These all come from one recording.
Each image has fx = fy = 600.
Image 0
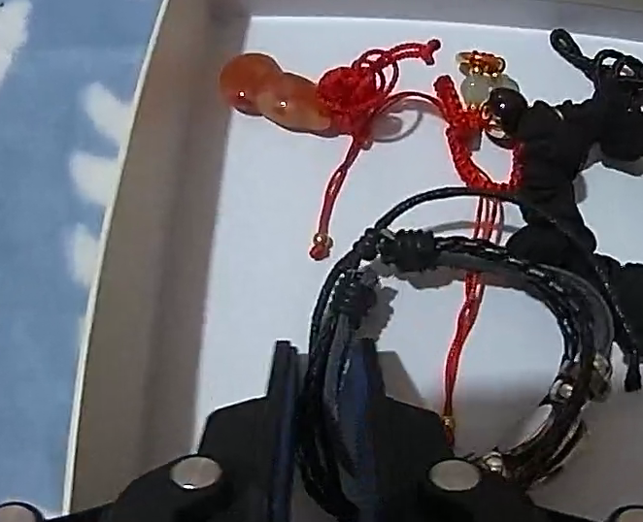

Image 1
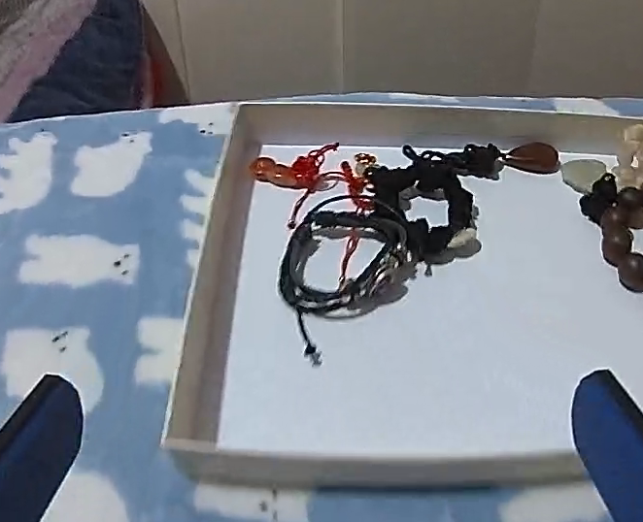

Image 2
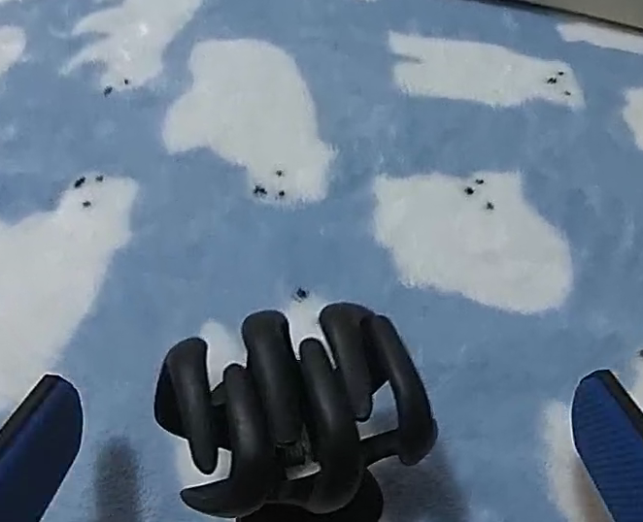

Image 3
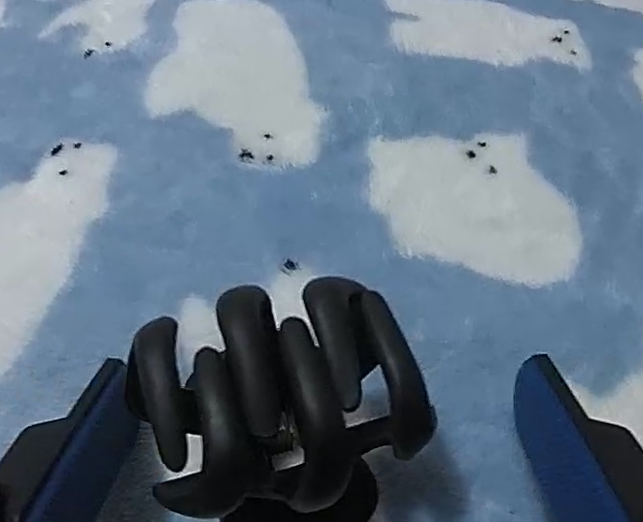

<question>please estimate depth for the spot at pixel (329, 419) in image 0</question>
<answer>I'd estimate 118 millimeters.</answer>
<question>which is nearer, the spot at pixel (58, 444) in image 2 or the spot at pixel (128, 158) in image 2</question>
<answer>That's the spot at pixel (58, 444) in image 2.</answer>
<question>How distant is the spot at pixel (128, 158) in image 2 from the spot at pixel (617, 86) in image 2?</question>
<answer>My estimate is 189 millimeters.</answer>
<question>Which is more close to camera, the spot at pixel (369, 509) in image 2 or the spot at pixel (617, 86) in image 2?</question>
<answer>The spot at pixel (369, 509) in image 2, it seems.</answer>
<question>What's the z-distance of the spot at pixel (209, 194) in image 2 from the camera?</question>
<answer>It's about 170 millimeters away.</answer>
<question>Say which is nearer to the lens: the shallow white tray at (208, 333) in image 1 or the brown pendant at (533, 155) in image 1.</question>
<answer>The shallow white tray is nearer.</answer>
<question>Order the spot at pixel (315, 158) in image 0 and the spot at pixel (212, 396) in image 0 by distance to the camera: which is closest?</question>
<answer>Looks like the spot at pixel (212, 396) in image 0.</answer>
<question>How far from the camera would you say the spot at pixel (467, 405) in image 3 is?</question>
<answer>124 millimeters from the camera.</answer>
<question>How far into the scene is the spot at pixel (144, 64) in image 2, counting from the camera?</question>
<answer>Around 204 millimeters.</answer>
